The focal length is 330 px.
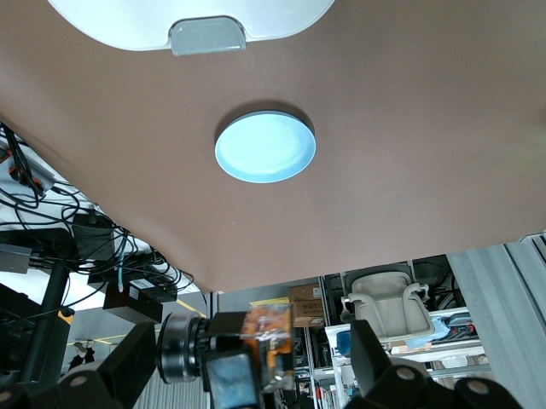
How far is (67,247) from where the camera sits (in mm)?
877

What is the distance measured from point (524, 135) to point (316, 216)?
0.490 metres

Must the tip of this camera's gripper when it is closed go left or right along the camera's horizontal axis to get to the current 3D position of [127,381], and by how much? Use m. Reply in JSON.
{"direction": "left", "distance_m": 0.043}

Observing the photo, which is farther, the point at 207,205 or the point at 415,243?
the point at 415,243

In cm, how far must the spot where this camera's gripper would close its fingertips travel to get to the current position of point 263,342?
3.3

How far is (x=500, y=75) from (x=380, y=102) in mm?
196

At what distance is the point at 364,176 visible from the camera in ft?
2.464

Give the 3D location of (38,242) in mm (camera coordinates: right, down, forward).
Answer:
(-614, 95, 851)

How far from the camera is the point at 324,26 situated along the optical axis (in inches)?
17.58

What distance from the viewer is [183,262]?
1060 mm

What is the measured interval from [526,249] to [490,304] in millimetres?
416

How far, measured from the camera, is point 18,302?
2.696 feet

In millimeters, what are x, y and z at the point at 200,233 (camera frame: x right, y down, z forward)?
(-206, 77, 910)

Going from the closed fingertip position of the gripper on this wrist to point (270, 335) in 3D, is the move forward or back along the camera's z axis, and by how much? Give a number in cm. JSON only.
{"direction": "forward", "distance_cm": 2.8}

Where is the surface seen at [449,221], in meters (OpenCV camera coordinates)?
(0.522, 0.046, 0.983)

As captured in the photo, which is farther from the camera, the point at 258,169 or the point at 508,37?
the point at 258,169

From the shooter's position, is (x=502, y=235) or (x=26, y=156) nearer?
(x=26, y=156)

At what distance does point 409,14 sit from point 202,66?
0.968 ft

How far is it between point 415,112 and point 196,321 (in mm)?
551

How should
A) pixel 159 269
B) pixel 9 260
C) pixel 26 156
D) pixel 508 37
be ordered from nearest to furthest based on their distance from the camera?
pixel 508 37, pixel 26 156, pixel 9 260, pixel 159 269

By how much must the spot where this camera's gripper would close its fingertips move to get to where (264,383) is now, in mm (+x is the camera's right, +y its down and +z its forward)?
(5, 41, 23)

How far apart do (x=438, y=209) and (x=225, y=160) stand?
0.622 meters

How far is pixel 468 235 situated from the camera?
3.577 ft

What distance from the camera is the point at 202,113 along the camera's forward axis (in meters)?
0.555

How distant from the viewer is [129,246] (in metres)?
0.932

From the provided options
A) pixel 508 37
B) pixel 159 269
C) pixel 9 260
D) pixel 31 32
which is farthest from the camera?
pixel 159 269

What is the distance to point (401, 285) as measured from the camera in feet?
7.474
